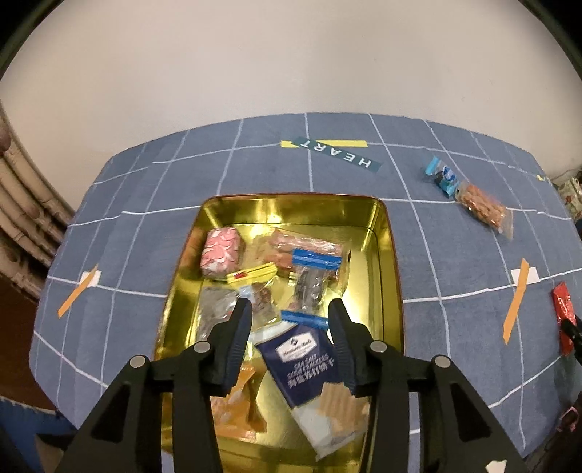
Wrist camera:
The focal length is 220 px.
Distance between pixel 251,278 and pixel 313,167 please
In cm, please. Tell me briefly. Close to 18.3 cm.
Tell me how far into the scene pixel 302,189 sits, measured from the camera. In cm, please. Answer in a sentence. The camera is 26.9 cm from pixel 302,189.
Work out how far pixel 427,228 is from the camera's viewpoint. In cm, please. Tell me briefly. Roughly 22.2 cm.
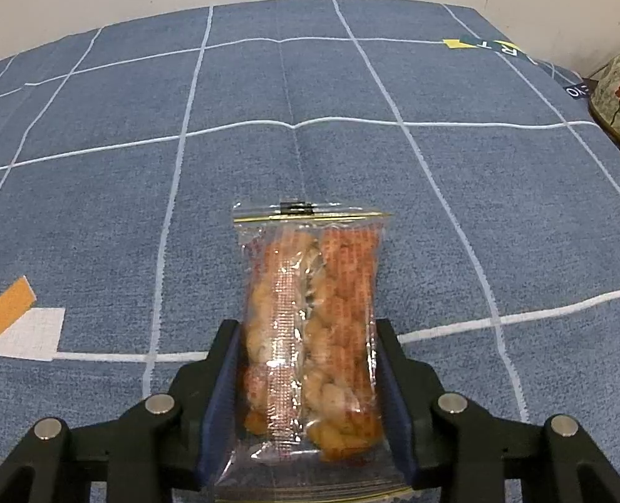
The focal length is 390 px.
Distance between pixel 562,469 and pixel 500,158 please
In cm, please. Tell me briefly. Close to 17.3 cm.
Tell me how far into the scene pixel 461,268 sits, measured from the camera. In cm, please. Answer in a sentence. The camera is 14.6 cm from pixel 461,268.
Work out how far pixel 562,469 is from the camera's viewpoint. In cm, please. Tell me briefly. Roughly 5.2 cm.
